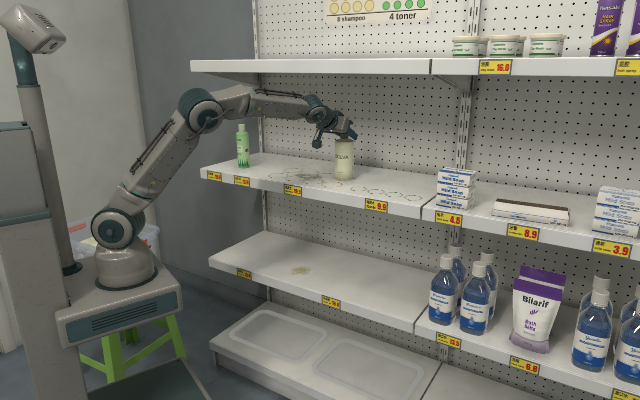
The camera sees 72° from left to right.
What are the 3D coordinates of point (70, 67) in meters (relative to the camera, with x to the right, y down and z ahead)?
(-1.195, -0.635, 2.131)

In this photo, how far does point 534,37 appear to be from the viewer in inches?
40.66

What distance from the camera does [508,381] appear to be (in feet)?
5.454

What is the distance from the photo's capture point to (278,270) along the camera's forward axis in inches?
67.91

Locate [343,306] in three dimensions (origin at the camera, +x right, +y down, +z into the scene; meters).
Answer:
(0.080, 0.362, 1.513)

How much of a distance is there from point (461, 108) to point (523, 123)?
0.650 feet

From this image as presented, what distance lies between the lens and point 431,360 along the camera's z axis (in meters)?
1.790

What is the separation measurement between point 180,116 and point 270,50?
2.804 feet

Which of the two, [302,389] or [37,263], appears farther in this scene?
[302,389]

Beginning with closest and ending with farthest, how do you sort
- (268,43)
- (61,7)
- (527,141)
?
(527,141), (268,43), (61,7)

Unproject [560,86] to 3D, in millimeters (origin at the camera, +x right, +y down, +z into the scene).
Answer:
(716, -338, 1323)

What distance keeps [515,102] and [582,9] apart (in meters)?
0.299

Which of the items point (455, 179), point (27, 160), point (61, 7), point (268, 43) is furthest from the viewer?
point (61, 7)

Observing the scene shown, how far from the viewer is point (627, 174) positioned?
1.290 meters

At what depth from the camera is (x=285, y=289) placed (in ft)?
5.394

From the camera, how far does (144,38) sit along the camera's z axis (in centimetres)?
232.2

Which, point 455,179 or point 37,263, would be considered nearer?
point 37,263

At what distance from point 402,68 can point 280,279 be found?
0.879 m

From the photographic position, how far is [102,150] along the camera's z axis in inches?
91.85

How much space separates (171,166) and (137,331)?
50.67 inches

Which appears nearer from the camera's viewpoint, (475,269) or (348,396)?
(475,269)

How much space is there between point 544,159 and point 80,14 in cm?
213.3

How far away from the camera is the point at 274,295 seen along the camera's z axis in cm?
223.2
